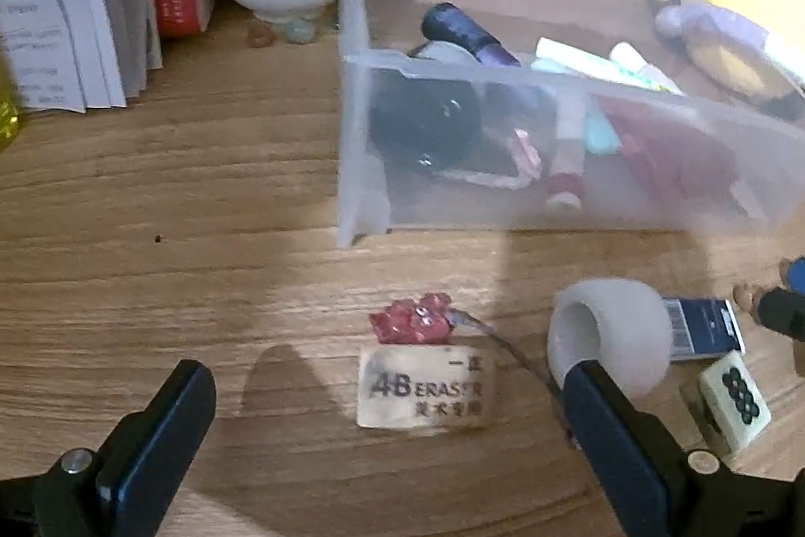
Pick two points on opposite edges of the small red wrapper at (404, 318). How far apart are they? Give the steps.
True size ≈ 2.6 cm
Endpoints: (369, 318), (449, 318)
Apparent size = 449 - 369 = 80 px
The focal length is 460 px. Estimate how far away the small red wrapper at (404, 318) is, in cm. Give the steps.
Depth = focal length · true size / apparent size = 460 · 2.6 / 80 = 14.9 cm
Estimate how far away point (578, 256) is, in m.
0.177
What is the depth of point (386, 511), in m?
0.113
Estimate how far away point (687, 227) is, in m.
0.189
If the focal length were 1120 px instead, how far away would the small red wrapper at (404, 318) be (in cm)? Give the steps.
Depth = focal length · true size / apparent size = 1120 · 2.6 / 80 = 36.4 cm
